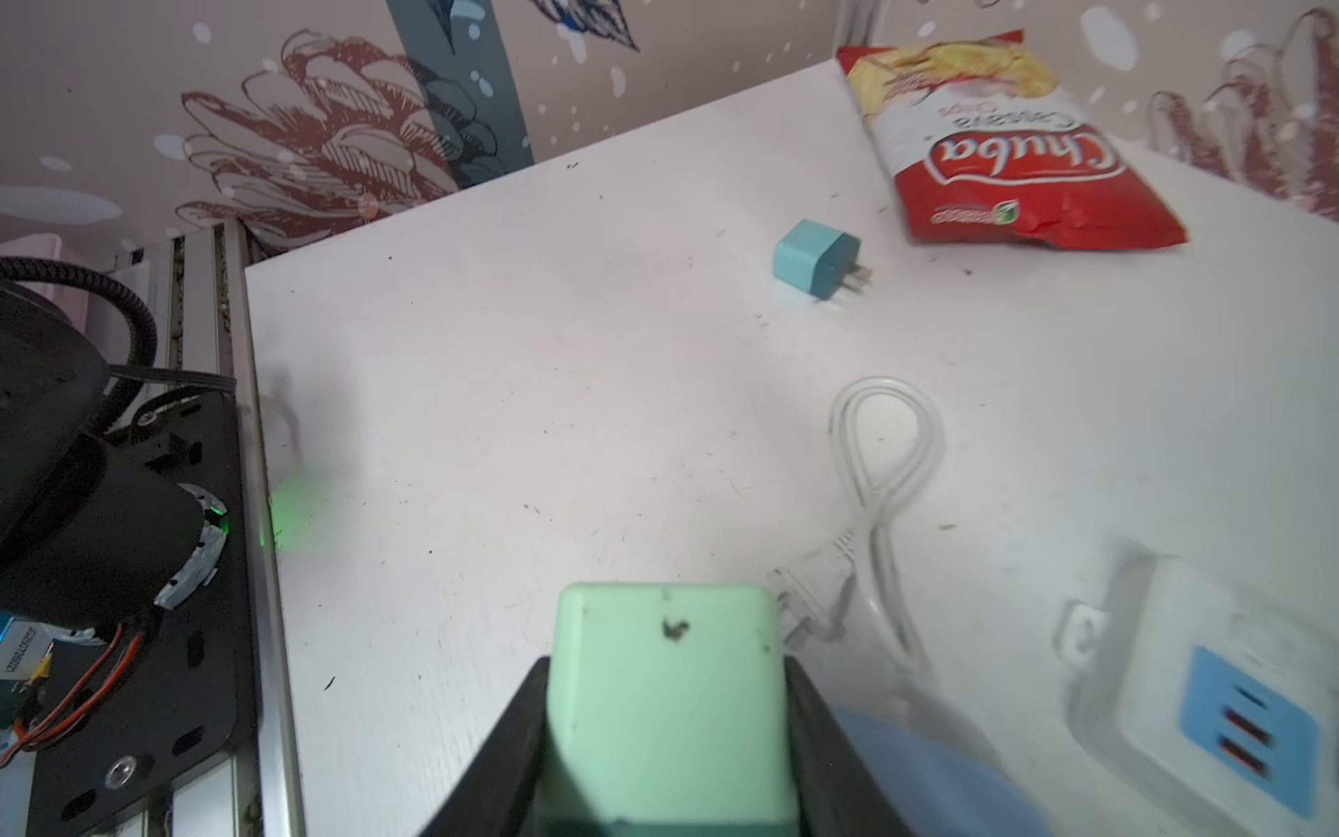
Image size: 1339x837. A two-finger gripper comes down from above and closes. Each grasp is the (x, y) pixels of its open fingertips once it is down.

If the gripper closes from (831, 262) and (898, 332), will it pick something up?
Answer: No

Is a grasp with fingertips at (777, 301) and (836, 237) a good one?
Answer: Yes

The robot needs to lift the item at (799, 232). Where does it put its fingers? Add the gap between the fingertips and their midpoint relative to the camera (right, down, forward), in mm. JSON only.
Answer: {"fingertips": [[764, 244], [877, 278]], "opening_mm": 82, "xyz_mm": [107, -100, 335]}

